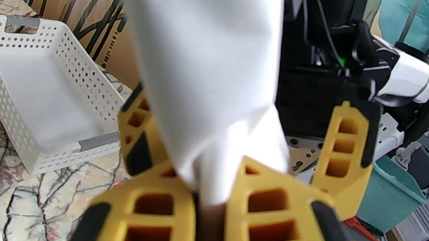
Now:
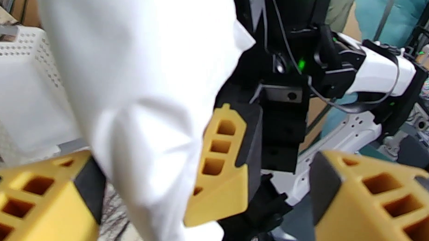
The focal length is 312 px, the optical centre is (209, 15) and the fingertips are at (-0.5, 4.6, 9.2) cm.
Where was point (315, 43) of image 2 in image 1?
[353, 40]
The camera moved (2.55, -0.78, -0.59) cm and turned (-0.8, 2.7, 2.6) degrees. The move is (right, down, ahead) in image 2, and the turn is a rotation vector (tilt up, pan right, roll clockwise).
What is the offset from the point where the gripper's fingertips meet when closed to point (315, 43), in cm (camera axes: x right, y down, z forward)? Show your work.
In image 1: (353, 40)
Lens distortion: too large to triangulate
Estimated depth: about 26.0 cm
Right of the camera: about 9.3 cm
Down from the camera: about 2.5 cm
Offset = (right, down, depth) - fingertips = (9.3, 2.5, 26.0) - (-0.5, 4.6, 9.2) = (9.8, -2.1, 16.8) cm
Is that point where the fingertips would close? no
